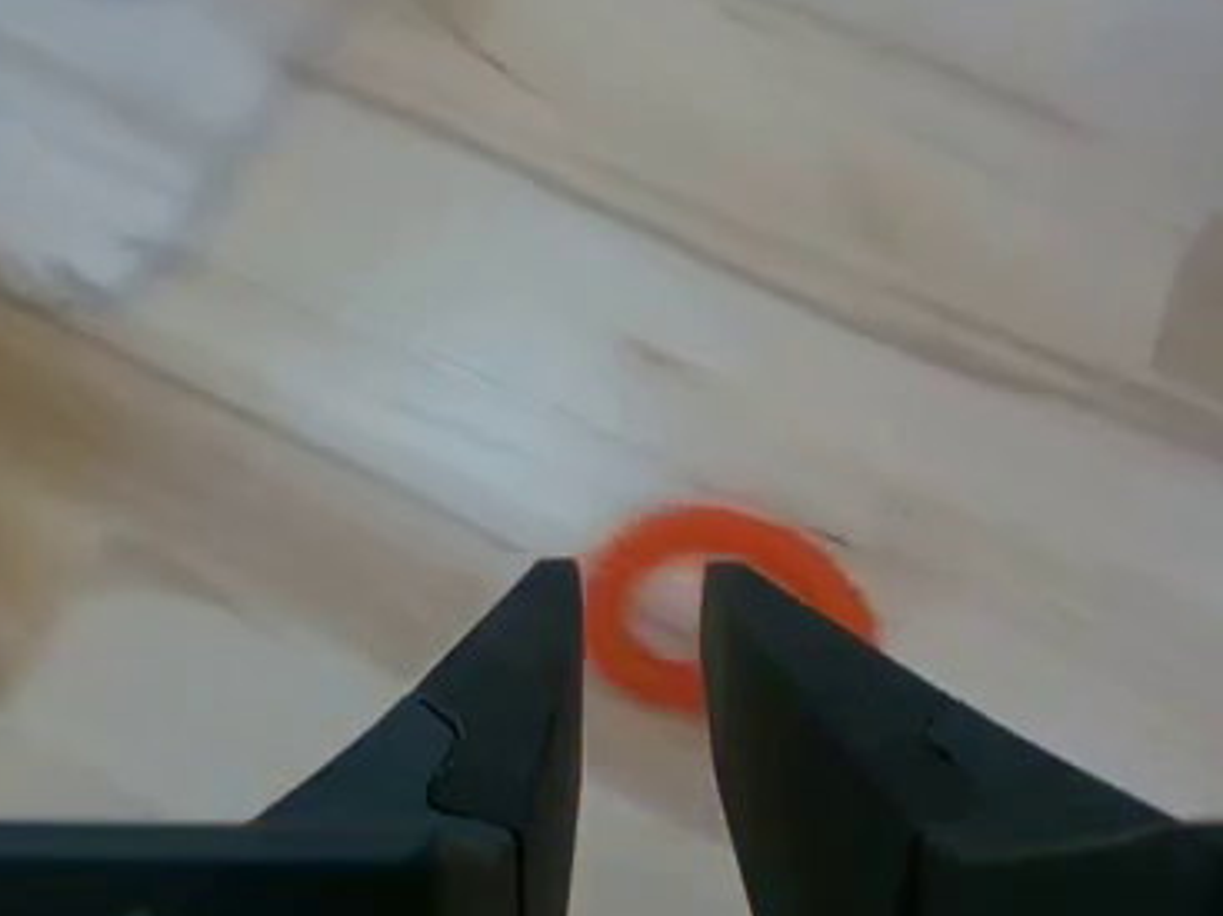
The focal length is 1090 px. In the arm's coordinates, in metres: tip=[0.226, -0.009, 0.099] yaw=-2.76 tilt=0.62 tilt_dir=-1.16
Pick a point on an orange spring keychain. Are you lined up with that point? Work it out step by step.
Orange spring keychain: pixel (684, 534)
Going straight down, the gripper lands at: (603, 650)
Error right in the picture ≈ 0.017 m
Error up in the picture ≈ 0.023 m
Picture right, in the arm's axes = (cos(yaw), sin(yaw)) = (cos(-2.76), sin(-2.76)) = (-0.928, -0.372)
Picture up, in the arm's axes = (-sin(yaw), cos(yaw)) = (0.372, -0.928)
Move = error right × picture right + error up × picture up = 0.017 × (-0.928, -0.372) + 0.023 × (0.372, -0.928) = (-0.007, -0.028) m
Target = tip + move = (0.226, -0.009) + (-0.007, -0.028) = (0.219, -0.037) m
Length of the move = √((-0.007)² + (-0.028)²) = 0.029 m
Lined up (within 0.02 m)? 0.029 ≥ 0.02, so no
